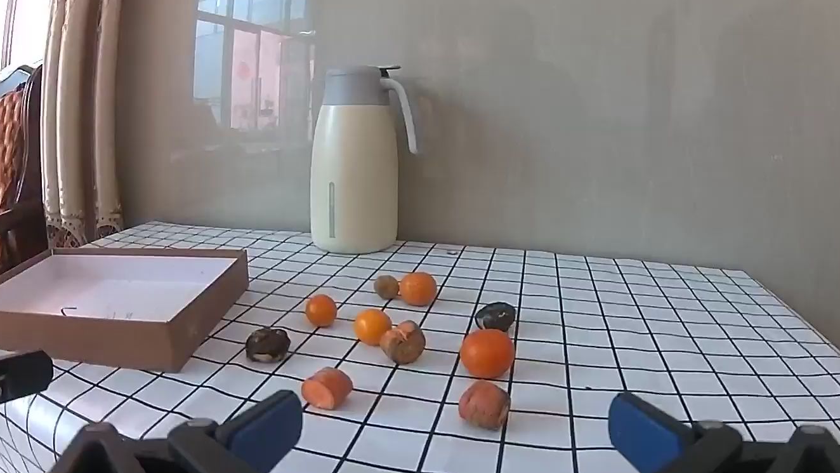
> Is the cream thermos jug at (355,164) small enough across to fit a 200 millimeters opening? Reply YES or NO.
YES
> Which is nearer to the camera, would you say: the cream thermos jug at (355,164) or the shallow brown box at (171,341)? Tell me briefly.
The shallow brown box is in front.
